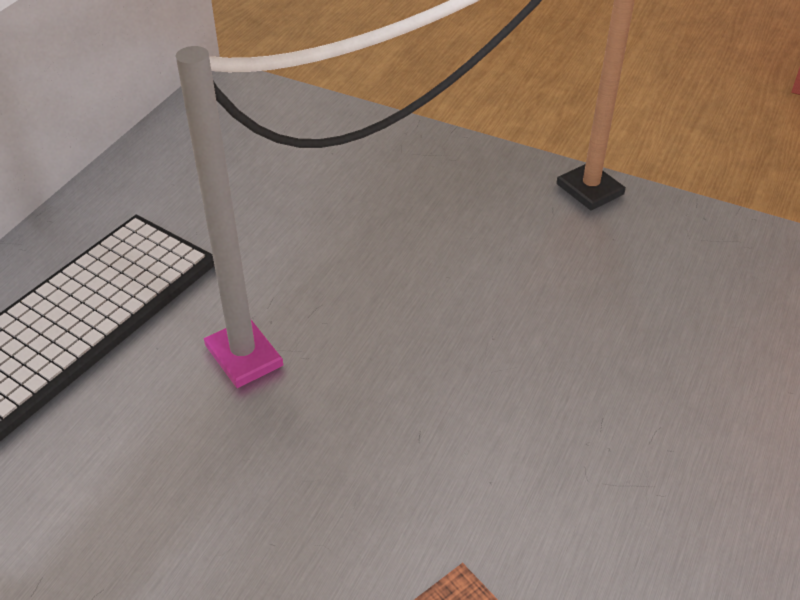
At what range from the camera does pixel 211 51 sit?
4.614ft

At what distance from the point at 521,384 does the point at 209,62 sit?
0.45 m

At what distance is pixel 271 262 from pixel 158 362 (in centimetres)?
18.4

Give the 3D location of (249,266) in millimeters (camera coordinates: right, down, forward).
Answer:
(-173, -38, 1103)

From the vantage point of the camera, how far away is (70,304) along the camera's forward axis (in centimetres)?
103.6

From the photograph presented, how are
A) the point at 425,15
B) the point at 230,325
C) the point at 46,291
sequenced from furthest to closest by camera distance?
1. the point at 46,291
2. the point at 230,325
3. the point at 425,15

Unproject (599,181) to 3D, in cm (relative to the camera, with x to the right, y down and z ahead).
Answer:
(24.6, -14.6, 118.3)

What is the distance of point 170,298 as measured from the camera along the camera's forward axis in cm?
105.7

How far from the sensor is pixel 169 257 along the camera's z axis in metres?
1.09

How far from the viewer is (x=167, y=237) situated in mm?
1115

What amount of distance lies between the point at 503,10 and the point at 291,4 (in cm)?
64.1

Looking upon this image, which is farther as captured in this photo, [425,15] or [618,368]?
[618,368]

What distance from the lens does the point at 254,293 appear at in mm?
1072

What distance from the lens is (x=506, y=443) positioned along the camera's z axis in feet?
3.04

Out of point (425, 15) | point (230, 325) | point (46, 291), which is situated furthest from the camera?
point (46, 291)

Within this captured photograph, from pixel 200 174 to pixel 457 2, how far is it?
0.926 ft

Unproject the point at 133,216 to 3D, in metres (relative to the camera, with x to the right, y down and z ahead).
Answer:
(-0.317, -0.099, 1.143)

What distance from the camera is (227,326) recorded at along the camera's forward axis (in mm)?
961

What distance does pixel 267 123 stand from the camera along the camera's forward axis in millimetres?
1301

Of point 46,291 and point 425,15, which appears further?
point 46,291

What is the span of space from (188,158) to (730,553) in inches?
31.61

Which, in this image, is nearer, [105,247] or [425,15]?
[425,15]

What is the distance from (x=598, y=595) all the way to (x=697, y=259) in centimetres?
45.5
